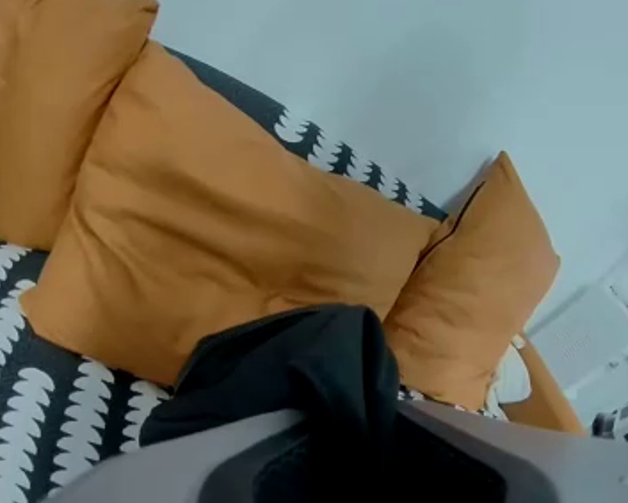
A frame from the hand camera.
Q: Checking: how far is point [242, 230] from my camera right now?
A: Around 31.2 centimetres.
Q: Can you measure point [255, 128] to point [322, 279]?
A: roughly 22.3 centimetres
Q: Point [418, 363] — depth?
A: It's 47.9 centimetres away.
Q: which one closer to camera, point [255, 128] or point [436, 315]?
A: Pretty sure it's point [255, 128].
Q: Depth comparison between point [420, 319] and point [219, 151]: which is farther?
A: My answer is point [420, 319].
Q: How far is point [322, 279] from where the picture was taken?
A: 35.3 centimetres from the camera.
